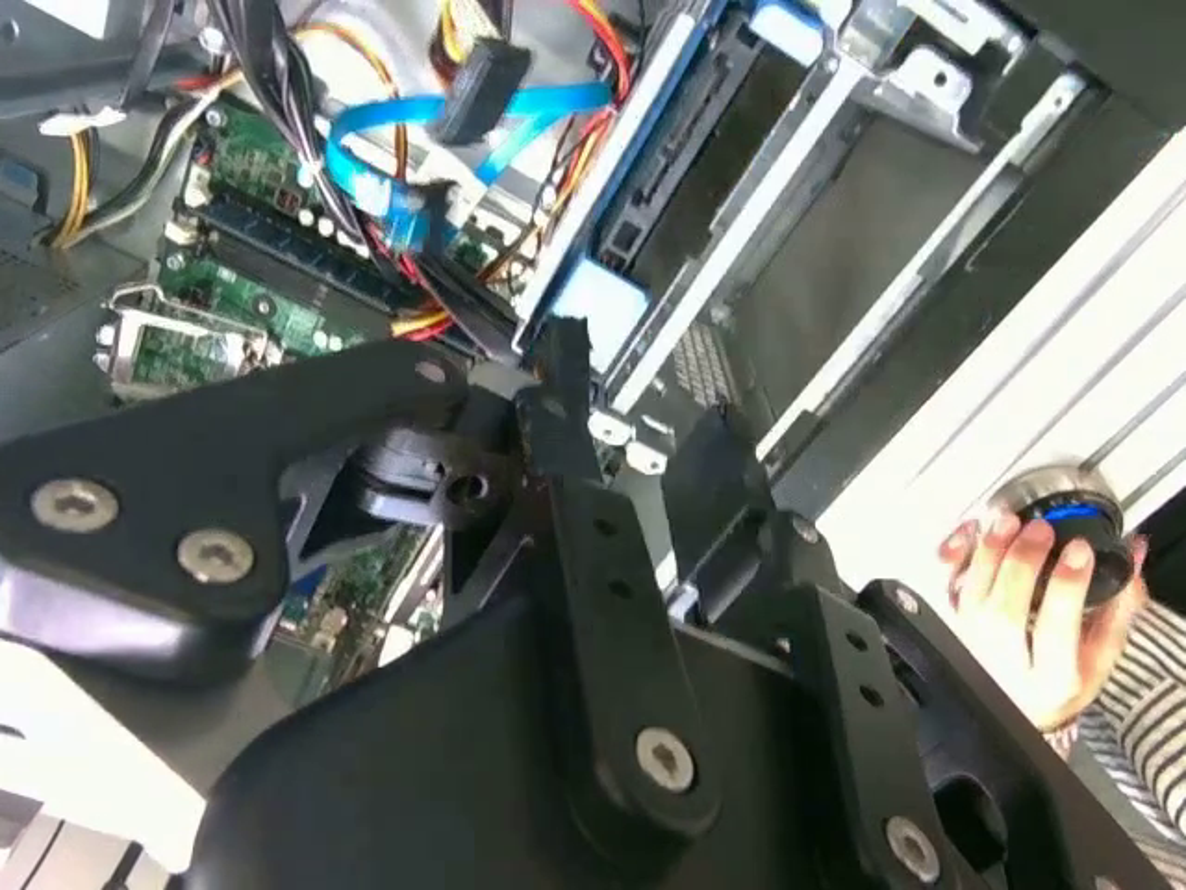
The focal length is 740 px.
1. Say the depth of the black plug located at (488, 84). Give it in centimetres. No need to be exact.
The black plug located at (488, 84) sits about 15 cm away.
